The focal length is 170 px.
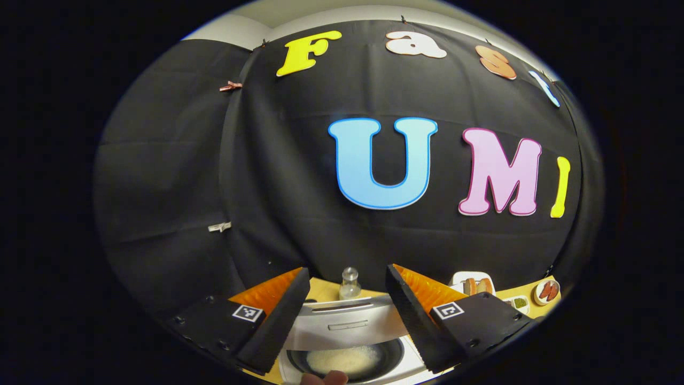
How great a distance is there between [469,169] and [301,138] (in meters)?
0.545

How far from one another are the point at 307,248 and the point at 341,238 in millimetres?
143

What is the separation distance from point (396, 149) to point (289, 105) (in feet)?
1.370

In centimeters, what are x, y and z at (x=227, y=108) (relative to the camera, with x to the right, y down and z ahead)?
(-52.5, -44.6, 55.5)

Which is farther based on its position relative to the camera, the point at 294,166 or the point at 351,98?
the point at 294,166

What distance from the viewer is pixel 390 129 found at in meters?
0.451

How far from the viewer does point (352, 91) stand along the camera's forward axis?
17.97 inches

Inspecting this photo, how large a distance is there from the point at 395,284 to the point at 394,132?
451mm

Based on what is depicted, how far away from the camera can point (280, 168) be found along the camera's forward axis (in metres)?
0.559

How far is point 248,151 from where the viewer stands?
1.937 ft

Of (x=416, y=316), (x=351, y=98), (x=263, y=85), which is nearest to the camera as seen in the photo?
(x=416, y=316)

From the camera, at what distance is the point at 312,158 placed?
0.530 meters

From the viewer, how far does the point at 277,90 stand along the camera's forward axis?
1.718 feet

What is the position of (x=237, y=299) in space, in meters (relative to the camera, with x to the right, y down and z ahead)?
(-0.072, 0.081, 0.079)

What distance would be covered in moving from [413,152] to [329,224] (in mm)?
360

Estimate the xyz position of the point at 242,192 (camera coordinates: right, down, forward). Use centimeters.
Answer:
(-41.7, -1.2, 62.6)

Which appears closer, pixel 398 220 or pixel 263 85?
pixel 398 220

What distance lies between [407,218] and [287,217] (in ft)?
1.325

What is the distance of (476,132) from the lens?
37.1 cm

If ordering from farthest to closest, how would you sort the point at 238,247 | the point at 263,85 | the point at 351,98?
the point at 238,247, the point at 263,85, the point at 351,98

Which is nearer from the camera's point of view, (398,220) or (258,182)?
(398,220)

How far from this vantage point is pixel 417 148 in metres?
0.438

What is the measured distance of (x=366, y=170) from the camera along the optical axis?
488mm
